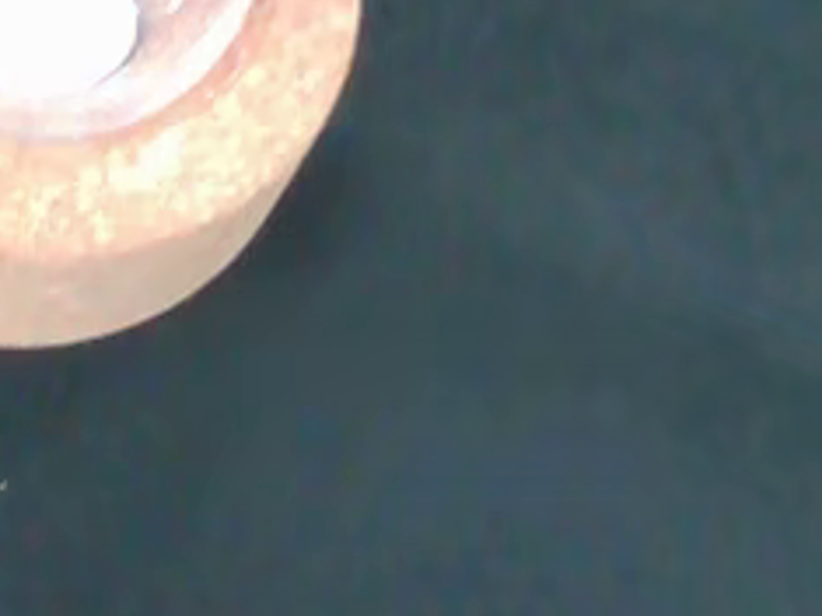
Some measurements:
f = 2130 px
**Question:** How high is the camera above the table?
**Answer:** About 9.6 in.

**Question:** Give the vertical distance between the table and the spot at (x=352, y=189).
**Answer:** About 0.0 in.

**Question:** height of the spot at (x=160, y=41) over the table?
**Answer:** About 1.4 in.

